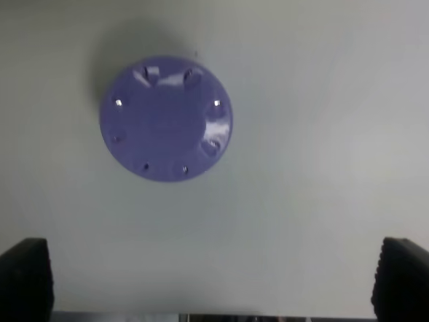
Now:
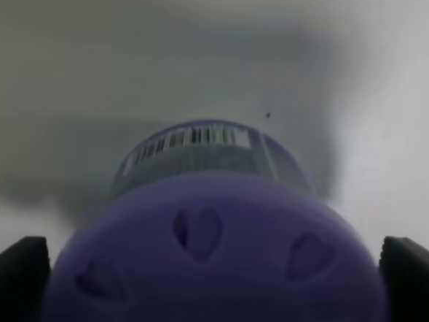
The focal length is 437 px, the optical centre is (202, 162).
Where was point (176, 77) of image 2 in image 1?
[162, 34]
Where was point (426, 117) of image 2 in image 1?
[278, 43]
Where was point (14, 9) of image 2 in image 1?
[93, 10]
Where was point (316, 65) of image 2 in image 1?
[223, 22]
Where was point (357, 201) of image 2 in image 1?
[255, 89]
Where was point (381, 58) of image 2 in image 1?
[251, 16]
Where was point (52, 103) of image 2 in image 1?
[109, 51]
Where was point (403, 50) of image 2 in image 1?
[260, 12]
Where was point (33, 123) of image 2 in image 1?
[101, 61]
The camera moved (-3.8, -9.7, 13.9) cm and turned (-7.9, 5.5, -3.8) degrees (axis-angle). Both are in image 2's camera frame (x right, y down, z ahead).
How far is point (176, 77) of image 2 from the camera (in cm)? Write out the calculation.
Same point in image 1: (162, 34)
Lens distortion: small
With the camera's turn undone = (162, 34) rotated by (7.9, -5.5, 3.8) degrees = (127, -41)
Disparity in y = -41 - 77 = -118 px
Pixels from centre = -41 - 162 = -203 px
Depth = (focal length * move down - pixels from centre * move ahead) / disparity = (437 * (-9.7) - (-203) * 13.9) / (-118) = (-4238.9 - (-2821.7)) / (-118) = -1417.2 / (-118) = 12.0 cm
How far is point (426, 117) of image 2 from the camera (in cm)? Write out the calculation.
Same point in image 1: (278, 43)
Lens distortion: small
With the camera's turn undone = (278, 43) rotated by (7.9, -5.5, 3.8) degrees = (248, -18)
Disparity in x = 248 - 426 = -178 px
Pixels from centre = 248 - 202 = 46 px
Depth = (focal length * move right - pixels from centre * move ahead) / disparity = (437 * (-3.8) - 46 * 13.9) / (-178) = (-1660.6 - 639.4) / (-178) = -2300 / (-178) = 12.9 cm
